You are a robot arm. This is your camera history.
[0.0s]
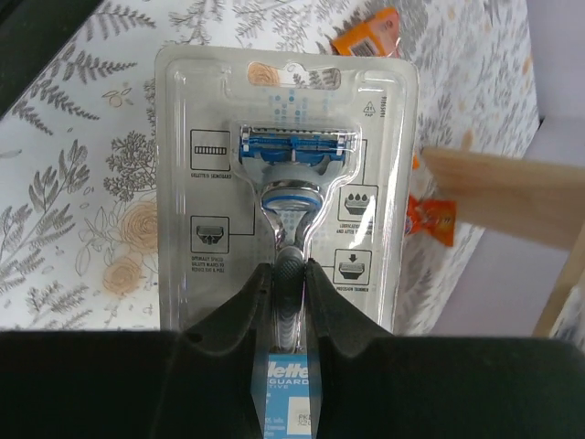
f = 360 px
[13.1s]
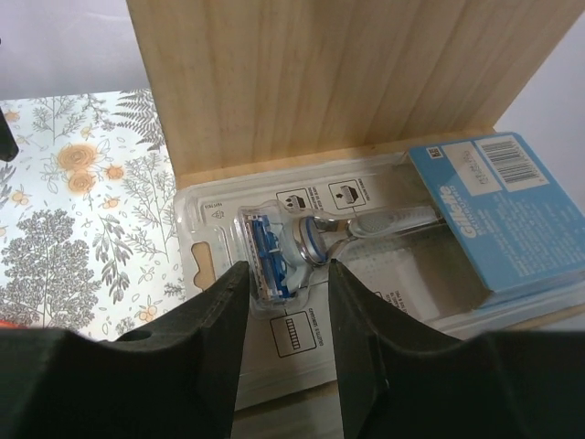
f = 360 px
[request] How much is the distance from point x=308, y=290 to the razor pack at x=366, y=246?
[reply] 1.5 inches
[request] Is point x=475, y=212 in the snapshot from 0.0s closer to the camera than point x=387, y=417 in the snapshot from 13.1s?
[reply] No
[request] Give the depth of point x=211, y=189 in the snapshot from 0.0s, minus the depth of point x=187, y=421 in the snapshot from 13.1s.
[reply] 2.9 inches
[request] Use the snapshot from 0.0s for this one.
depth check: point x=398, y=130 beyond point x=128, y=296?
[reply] No
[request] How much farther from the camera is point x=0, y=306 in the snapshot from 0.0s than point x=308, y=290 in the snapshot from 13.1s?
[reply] 2.7 inches
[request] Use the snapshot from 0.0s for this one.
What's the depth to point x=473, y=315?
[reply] 26.7 inches
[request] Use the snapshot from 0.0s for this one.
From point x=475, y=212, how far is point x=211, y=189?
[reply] 20.5 inches
